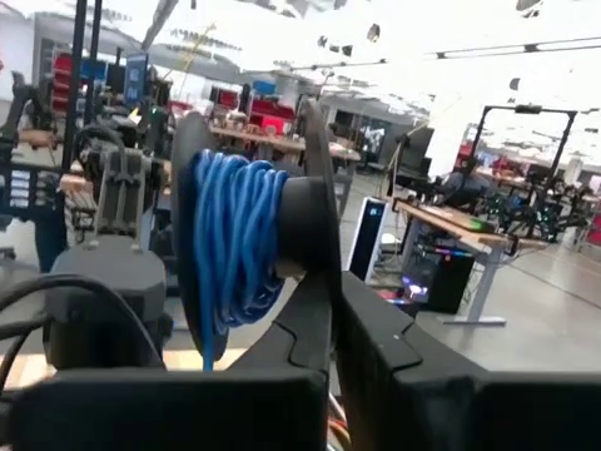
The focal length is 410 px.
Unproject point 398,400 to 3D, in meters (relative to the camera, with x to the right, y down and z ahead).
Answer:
(0.014, 0.025, 0.058)

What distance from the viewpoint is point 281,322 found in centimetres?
7.3

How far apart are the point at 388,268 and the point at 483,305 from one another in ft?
2.803

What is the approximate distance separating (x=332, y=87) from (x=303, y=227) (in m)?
5.266

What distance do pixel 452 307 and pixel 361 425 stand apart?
3383 millimetres

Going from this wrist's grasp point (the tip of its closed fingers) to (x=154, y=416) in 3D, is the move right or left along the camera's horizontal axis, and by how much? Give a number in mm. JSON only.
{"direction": "left", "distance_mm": 20}

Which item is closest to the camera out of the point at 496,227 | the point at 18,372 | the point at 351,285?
the point at 351,285

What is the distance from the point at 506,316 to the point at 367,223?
1702 mm

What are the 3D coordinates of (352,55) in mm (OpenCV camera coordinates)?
(635, -2088, 4910)

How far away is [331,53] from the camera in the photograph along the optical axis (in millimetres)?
4947

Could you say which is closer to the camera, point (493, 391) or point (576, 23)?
point (493, 391)

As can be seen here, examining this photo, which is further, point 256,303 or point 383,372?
point 256,303

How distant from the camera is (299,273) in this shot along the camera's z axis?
4.62 inches

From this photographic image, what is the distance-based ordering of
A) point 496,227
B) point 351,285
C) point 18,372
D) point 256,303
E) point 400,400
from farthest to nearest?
1. point 496,227
2. point 18,372
3. point 256,303
4. point 351,285
5. point 400,400

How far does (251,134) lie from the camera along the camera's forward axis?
4.421 m

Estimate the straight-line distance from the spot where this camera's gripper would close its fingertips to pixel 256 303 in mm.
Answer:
23

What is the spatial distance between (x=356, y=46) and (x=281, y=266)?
5277mm

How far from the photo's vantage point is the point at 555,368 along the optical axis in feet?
8.763

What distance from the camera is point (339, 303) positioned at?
86 mm

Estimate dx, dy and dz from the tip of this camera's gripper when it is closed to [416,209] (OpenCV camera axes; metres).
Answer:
(0.943, -0.148, 3.216)

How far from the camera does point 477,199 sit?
3.481m

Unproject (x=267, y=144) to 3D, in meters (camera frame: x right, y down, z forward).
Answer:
(-0.373, -0.900, 4.453)

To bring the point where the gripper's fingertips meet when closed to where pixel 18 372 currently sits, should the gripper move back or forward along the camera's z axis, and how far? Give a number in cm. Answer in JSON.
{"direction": "forward", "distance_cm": 53.6}

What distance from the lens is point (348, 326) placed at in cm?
8.3

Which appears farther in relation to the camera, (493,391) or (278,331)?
(278,331)

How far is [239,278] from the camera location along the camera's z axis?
0.117 meters

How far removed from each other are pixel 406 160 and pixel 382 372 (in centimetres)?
376.0
